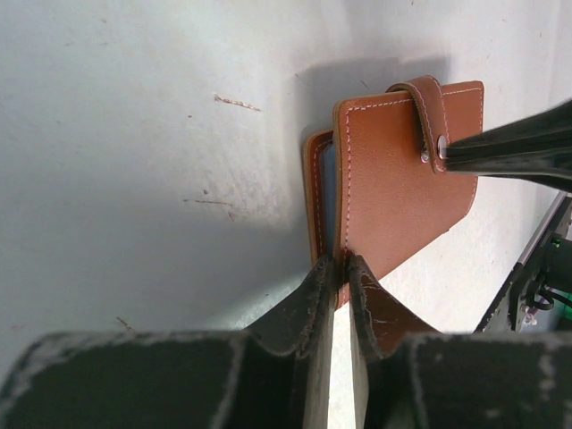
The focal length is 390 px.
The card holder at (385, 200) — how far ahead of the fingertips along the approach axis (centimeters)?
2.0cm
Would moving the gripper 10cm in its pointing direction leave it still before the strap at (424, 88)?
no
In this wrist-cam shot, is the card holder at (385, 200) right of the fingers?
yes
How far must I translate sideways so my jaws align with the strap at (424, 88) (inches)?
right 1.3in
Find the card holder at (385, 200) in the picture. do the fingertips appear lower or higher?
lower
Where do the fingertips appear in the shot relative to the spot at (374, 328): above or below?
above
